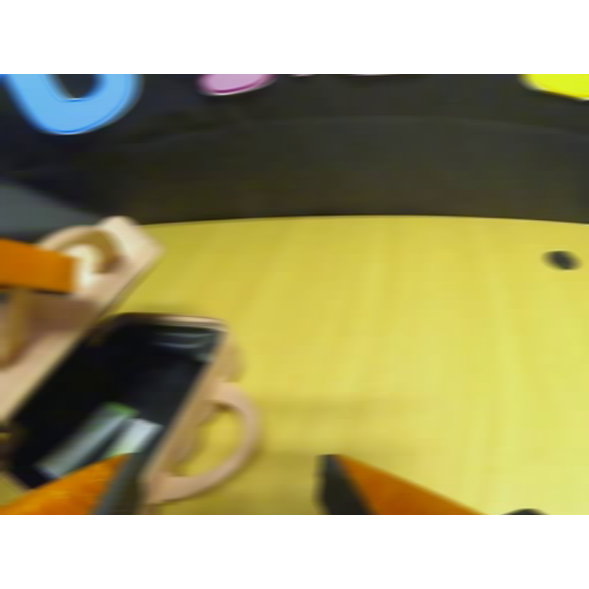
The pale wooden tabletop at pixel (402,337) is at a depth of 48cm.
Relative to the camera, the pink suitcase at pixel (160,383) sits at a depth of 45cm.
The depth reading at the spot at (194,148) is 63cm.
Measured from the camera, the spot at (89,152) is 65cm away.
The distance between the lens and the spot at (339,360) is 47cm.
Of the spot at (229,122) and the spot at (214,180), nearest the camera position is the spot at (229,122).
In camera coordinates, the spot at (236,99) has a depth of 54cm.
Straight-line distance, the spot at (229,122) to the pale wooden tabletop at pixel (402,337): 49cm.
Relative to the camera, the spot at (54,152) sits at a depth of 65cm.
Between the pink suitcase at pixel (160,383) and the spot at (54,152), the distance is 65cm.
